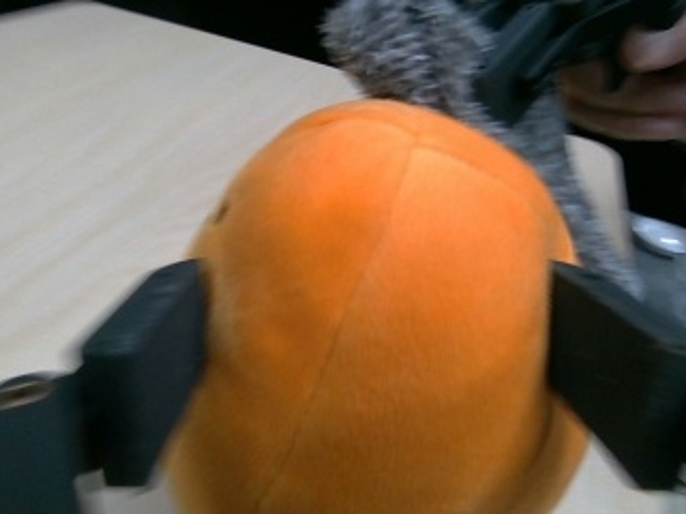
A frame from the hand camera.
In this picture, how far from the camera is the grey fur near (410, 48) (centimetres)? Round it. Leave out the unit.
12
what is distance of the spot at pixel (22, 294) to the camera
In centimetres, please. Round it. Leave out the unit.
21
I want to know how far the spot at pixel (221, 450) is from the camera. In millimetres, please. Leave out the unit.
82
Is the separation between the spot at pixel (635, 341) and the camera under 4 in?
Yes
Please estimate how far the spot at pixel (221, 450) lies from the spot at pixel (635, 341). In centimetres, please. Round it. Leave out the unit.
7
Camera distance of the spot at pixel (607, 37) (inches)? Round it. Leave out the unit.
6
